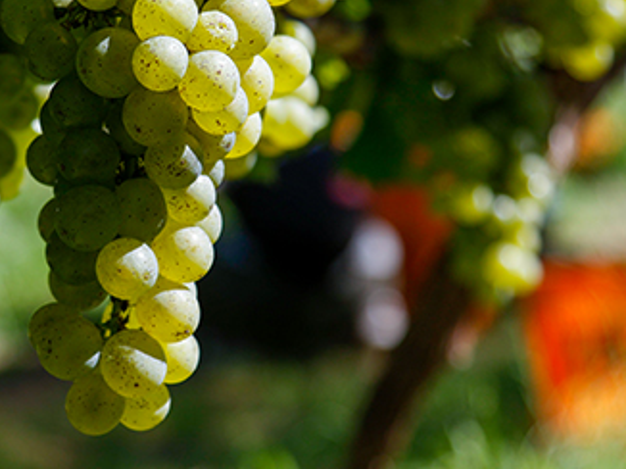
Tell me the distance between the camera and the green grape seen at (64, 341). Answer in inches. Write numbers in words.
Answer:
Ten inches
